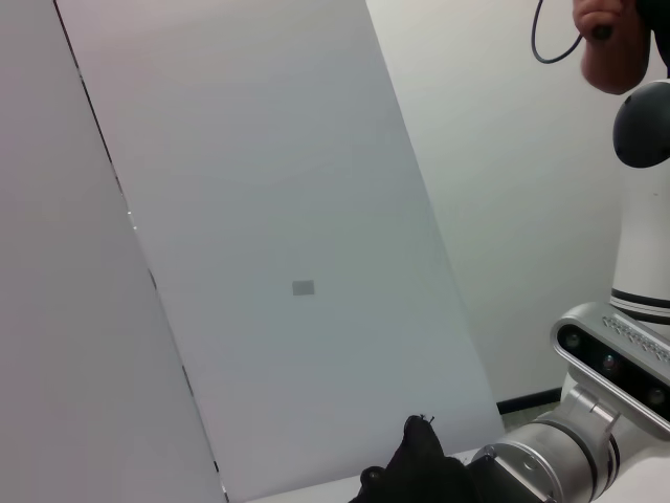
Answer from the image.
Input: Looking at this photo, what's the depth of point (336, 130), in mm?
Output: about 851 mm
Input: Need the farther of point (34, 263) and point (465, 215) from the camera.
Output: point (465, 215)
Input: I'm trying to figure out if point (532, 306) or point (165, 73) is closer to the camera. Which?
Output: point (165, 73)
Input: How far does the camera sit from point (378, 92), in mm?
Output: about 843 mm
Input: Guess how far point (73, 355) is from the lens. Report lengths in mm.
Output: about 707 mm
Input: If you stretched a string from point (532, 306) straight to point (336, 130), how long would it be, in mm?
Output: about 1407 mm
